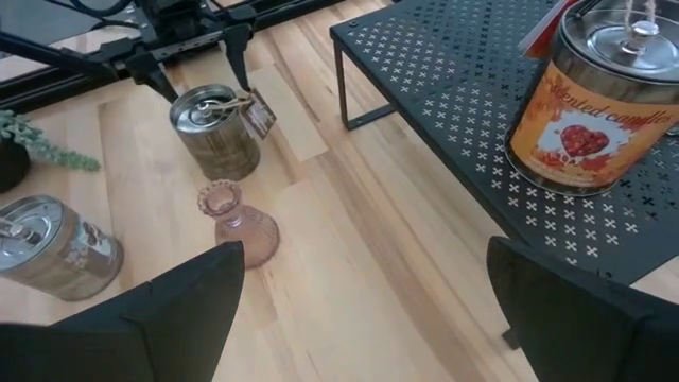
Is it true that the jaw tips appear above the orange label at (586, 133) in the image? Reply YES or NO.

NO

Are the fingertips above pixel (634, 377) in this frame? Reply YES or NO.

YES

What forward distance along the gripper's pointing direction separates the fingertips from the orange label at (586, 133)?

3.5 inches

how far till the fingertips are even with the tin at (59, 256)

6.6 inches

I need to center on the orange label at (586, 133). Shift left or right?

Right

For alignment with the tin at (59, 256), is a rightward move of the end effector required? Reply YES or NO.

NO

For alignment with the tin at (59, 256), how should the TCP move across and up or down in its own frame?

10.1 inches left, 4.1 inches down

